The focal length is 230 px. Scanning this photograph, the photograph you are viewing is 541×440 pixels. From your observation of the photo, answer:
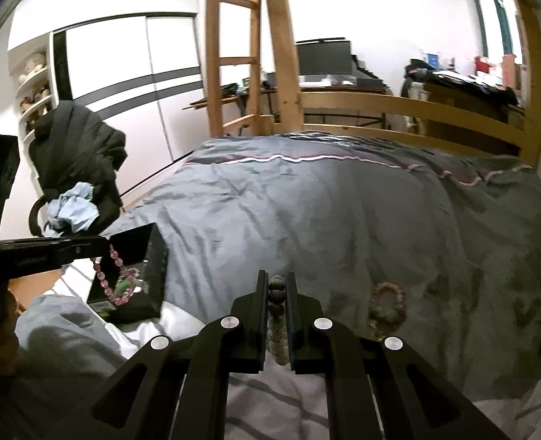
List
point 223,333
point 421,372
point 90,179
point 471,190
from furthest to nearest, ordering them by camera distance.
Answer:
point 90,179, point 471,190, point 223,333, point 421,372

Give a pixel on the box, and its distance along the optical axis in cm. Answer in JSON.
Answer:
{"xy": [145, 274], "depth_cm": 30.0}

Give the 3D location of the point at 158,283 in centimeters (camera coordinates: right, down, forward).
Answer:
(-18.6, 10.4, 33.3)

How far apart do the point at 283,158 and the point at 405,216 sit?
390mm

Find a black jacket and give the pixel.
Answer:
[76, 156]

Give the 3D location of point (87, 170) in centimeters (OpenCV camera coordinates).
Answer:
(-112.9, -31.0, 104.1)

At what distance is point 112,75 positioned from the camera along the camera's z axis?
140.4 centimetres

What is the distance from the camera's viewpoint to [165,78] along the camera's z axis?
6.409 feet

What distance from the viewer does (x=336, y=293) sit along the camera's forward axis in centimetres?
29.9

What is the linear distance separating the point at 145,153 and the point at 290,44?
6.231 feet

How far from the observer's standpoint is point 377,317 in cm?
25.7

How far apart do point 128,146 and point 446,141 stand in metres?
2.428

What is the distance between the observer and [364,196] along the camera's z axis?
448mm

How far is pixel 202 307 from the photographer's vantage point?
0.960 ft

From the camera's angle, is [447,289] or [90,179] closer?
[447,289]

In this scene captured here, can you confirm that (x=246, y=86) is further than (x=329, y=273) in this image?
Yes

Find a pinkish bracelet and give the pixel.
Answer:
(388, 303)

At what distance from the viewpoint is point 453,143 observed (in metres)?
0.635

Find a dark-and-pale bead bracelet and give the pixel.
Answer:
[276, 318]

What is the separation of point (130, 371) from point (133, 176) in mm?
2409

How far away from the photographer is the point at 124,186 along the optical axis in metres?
1.916

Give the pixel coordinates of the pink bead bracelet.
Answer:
(112, 277)
